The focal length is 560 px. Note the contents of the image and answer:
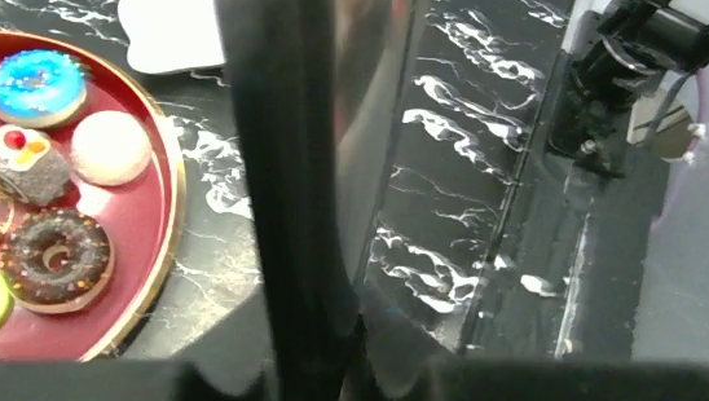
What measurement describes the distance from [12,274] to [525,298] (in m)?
0.358

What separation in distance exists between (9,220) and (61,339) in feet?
0.316

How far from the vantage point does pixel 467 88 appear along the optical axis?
0.509m

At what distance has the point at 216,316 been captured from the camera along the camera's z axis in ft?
0.280

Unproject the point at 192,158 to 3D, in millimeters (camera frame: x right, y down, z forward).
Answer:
(-127, -33, 432)

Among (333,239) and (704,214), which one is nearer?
(333,239)

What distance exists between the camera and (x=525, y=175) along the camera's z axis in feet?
1.578

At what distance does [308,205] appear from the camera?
0.065m

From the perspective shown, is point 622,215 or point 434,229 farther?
point 622,215

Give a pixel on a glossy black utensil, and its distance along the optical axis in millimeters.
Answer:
(300, 111), 57 millimeters

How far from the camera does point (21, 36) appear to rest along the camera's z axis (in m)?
0.425

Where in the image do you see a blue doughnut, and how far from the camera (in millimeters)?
(36, 86), 399 millimeters

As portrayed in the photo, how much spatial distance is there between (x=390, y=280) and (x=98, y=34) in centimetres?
32.1

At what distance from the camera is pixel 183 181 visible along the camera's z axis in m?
0.417

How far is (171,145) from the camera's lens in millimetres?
407

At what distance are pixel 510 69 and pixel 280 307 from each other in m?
0.498

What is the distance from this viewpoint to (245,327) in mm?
84

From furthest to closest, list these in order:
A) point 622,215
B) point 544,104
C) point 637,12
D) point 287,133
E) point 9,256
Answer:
1. point 544,104
2. point 622,215
3. point 637,12
4. point 9,256
5. point 287,133

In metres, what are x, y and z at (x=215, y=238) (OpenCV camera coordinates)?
(-0.102, 0.028, 0.409)
